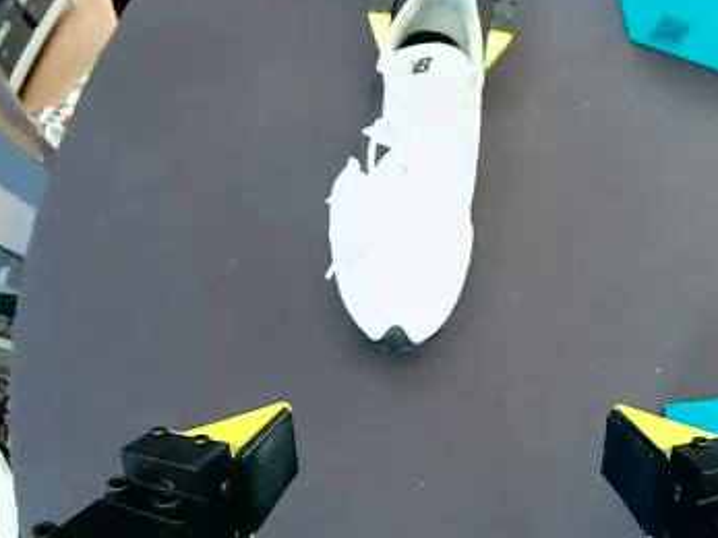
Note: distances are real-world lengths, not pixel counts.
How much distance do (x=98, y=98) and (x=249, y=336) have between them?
1.105 ft

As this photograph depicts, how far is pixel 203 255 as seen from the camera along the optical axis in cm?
36.1

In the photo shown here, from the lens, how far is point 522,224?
1.138 feet

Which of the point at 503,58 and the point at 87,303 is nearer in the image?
the point at 87,303

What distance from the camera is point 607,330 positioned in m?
0.321

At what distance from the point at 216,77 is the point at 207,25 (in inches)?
3.41

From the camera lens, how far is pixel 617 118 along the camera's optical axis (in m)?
0.364

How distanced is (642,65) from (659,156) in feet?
0.409

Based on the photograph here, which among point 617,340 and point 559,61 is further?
point 559,61

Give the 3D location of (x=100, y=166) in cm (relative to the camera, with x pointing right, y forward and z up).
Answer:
(-27.7, 39.1, 10.0)

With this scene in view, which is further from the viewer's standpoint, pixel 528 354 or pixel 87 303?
pixel 87 303

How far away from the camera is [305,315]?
0.343m

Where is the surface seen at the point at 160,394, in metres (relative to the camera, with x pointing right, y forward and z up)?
(-0.174, 0.336, -0.105)

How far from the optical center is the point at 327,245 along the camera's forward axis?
35.4 cm

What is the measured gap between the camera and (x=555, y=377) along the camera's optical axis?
1.037 feet

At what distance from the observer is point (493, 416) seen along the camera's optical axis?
0.314m

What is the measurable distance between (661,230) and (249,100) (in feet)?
1.360

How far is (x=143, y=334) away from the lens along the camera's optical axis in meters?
0.349

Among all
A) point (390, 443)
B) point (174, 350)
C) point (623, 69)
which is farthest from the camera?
point (623, 69)

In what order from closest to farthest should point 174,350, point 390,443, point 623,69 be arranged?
point 390,443
point 174,350
point 623,69

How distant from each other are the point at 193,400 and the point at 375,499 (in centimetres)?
16.5

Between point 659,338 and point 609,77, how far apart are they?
28.0cm

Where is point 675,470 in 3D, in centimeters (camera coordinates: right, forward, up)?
(6.0, 6.3, -4.2)
